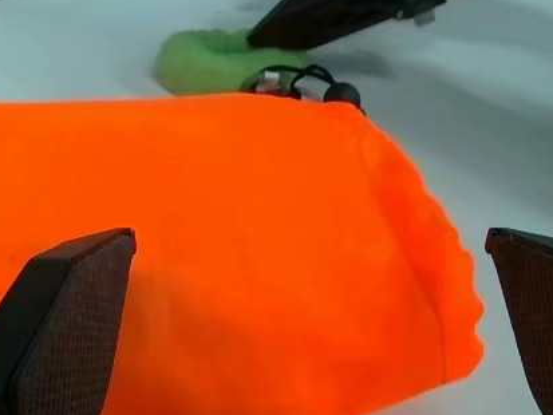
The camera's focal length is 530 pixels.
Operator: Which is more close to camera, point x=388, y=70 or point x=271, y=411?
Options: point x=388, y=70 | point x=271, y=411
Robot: point x=271, y=411
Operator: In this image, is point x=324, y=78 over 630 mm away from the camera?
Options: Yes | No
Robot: No
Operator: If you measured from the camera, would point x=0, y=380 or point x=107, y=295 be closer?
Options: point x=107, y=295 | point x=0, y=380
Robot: point x=0, y=380
